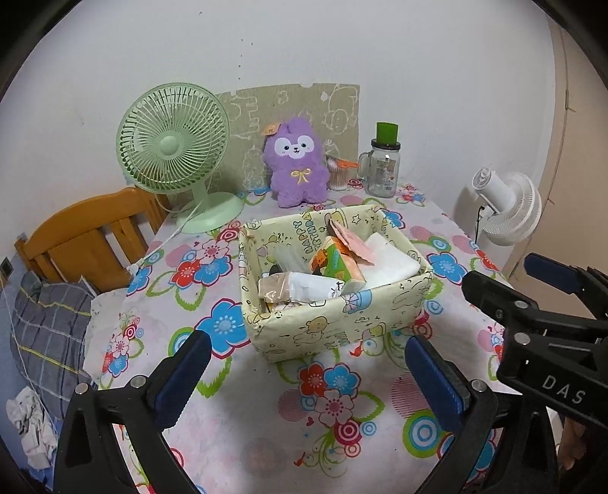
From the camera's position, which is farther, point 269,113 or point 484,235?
point 484,235

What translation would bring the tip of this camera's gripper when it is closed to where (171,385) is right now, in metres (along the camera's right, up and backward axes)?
(-0.050, -0.010, 0.062)

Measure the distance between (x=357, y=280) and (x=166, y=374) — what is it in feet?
0.64

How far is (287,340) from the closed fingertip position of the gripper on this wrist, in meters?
0.09

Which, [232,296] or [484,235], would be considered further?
[484,235]

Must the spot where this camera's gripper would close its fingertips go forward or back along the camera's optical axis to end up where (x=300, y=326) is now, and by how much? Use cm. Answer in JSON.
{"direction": "forward", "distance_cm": 6.7}

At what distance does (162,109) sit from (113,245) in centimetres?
59.0

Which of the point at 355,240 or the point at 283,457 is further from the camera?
the point at 355,240

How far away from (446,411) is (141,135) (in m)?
0.48

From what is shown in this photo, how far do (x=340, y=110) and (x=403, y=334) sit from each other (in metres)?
0.55

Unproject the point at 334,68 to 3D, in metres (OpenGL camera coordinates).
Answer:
(0.072, 0.497, -0.429)

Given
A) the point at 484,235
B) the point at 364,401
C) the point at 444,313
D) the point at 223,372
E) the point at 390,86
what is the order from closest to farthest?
the point at 364,401, the point at 223,372, the point at 444,313, the point at 390,86, the point at 484,235

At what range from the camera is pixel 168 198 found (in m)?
0.58

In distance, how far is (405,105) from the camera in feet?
1.68

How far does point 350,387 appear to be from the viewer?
23.2cm

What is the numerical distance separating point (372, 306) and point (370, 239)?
10.3cm

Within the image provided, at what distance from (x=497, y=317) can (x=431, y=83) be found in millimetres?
736

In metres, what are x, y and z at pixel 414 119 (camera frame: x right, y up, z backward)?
(0.319, 0.433, -0.541)

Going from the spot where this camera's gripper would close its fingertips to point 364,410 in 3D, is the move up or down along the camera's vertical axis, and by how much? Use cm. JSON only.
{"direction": "down", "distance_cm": 12.0}

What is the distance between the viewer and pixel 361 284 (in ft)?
0.77

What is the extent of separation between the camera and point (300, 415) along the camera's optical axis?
0.21m

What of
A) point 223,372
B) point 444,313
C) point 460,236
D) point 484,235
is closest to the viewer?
point 223,372

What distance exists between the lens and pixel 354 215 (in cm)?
32.4

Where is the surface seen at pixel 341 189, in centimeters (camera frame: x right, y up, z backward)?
(9.2, 20.1, -58.8)

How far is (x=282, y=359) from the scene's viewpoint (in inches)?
9.84

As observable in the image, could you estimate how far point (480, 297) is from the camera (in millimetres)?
101

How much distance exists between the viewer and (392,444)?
176mm
